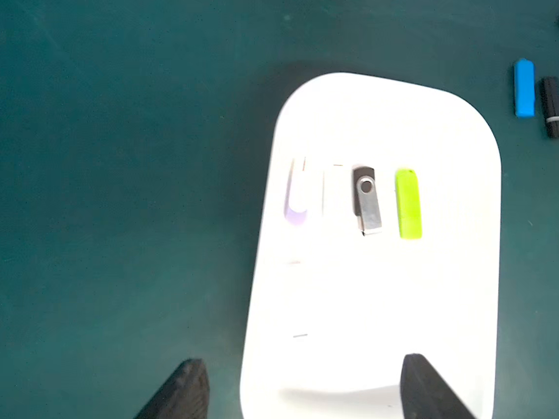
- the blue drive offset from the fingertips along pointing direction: 25.8 cm
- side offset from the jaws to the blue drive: right 20.7 cm
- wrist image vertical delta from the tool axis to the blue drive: up 2.3 cm
